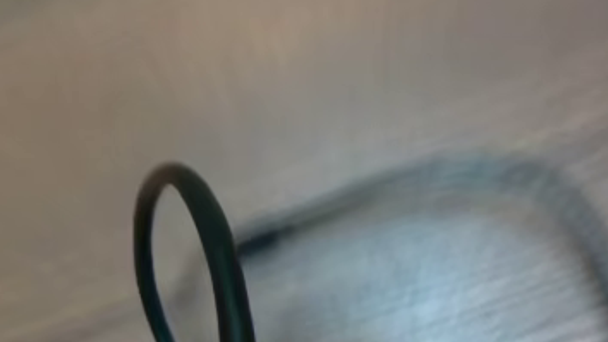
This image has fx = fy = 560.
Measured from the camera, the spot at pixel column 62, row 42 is 277 mm away.
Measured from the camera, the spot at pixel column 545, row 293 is 210 mm away.
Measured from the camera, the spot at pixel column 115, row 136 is 252 mm away.
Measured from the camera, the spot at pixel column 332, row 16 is 269 mm away.
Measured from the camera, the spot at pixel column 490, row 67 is 251 mm away.
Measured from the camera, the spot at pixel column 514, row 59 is 251 mm away.
